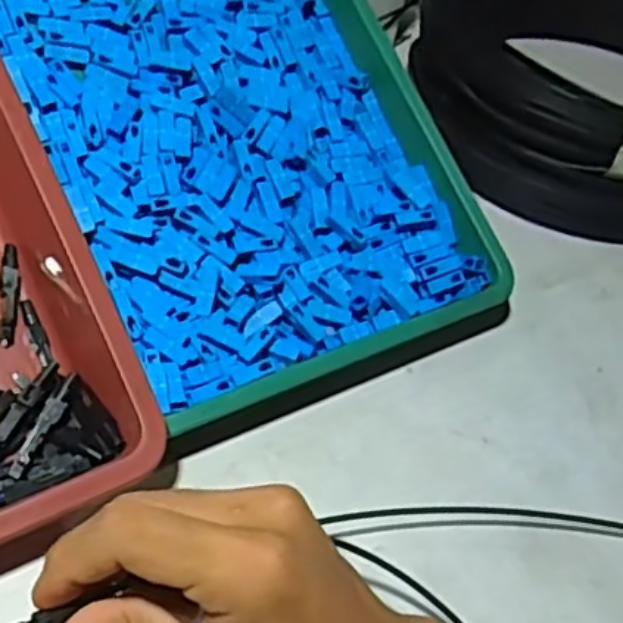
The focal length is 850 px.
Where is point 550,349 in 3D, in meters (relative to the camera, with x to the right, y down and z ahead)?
(0.135, 0.024, 0.505)

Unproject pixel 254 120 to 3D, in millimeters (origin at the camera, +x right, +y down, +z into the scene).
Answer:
(-35, -107, 501)

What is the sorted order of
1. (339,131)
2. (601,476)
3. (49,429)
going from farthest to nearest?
(339,131), (601,476), (49,429)

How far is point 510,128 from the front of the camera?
22.11 inches

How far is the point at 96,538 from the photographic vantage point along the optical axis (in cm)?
23.3

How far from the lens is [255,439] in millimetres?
426

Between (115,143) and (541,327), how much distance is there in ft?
0.862

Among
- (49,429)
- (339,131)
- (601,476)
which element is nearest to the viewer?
(49,429)

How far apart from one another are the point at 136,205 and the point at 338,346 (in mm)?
130

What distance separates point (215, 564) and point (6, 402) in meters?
0.203

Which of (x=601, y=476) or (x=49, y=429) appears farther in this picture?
(x=601, y=476)

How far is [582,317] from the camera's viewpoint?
1.708ft

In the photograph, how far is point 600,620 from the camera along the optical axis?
1.259 ft

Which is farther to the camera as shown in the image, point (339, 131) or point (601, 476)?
point (339, 131)

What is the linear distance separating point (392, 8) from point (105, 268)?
36.3cm

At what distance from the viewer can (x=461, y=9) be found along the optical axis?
604 millimetres

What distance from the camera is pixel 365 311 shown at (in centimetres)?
46.5

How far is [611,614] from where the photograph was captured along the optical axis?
38.6 cm

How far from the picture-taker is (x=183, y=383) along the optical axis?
410mm

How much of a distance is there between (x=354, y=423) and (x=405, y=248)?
0.359ft

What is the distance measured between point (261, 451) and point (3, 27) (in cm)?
26.7

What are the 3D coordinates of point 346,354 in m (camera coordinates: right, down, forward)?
(0.017, 0.023, 0.446)
